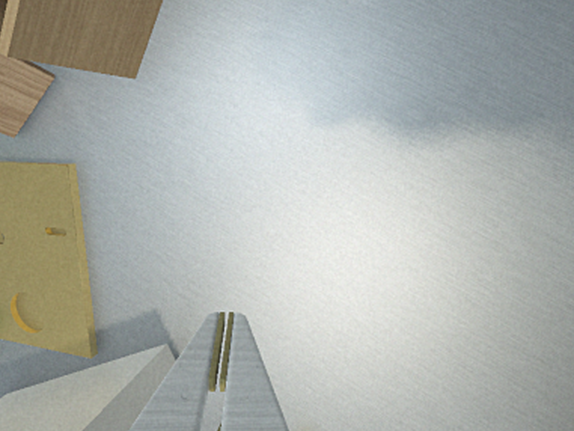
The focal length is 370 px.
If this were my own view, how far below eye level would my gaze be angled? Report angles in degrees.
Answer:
around 70°
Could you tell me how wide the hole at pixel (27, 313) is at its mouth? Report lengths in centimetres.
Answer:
around 4.1 centimetres
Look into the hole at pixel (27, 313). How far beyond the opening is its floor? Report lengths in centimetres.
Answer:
around 0.5 centimetres
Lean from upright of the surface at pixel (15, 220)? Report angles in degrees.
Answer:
around 90°
